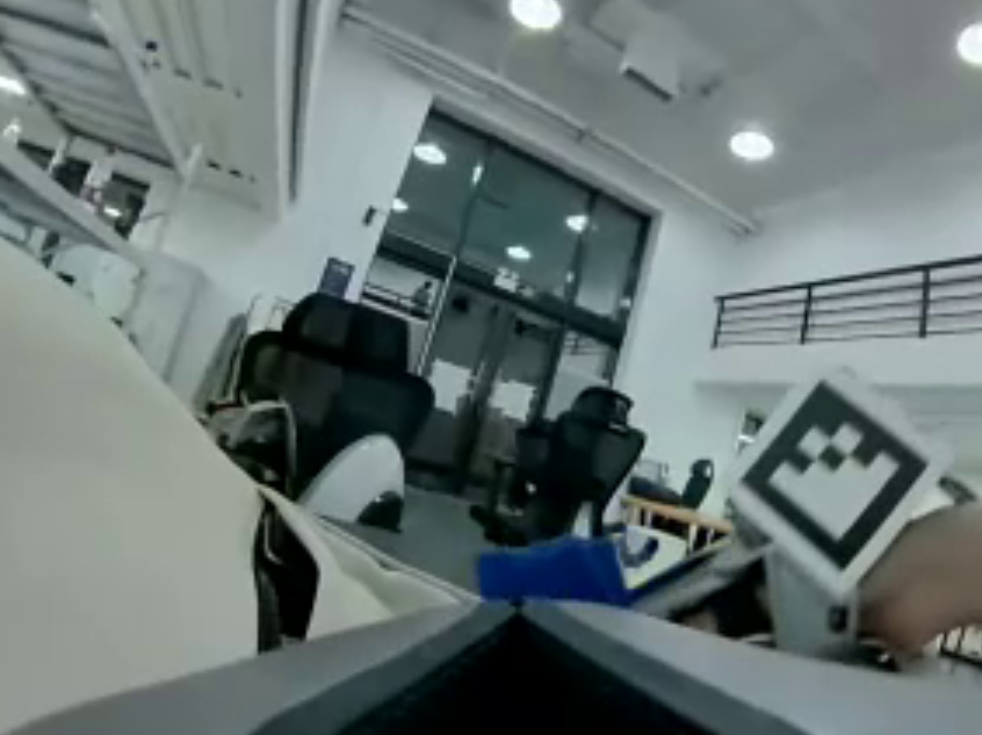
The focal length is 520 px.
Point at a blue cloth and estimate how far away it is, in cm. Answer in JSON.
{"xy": [565, 566], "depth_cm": 25.7}
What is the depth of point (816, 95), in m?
5.25
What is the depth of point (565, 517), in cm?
215.0
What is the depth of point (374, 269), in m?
5.72
